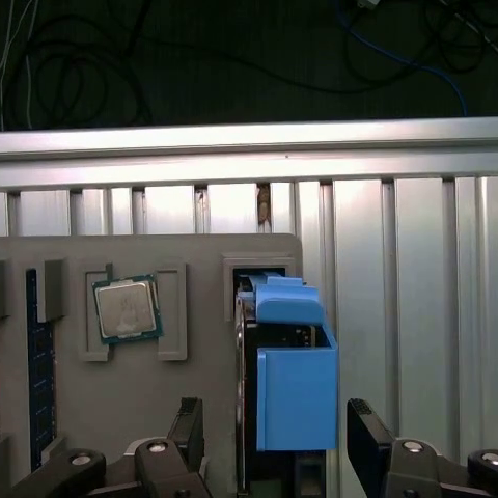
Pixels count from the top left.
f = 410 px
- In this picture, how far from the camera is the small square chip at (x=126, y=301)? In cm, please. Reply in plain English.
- About 24.2 centimetres.
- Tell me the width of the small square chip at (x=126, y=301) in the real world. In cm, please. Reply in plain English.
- About 3.6 centimetres.
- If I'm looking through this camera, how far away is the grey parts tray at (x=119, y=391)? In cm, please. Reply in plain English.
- About 25.6 centimetres from the camera.
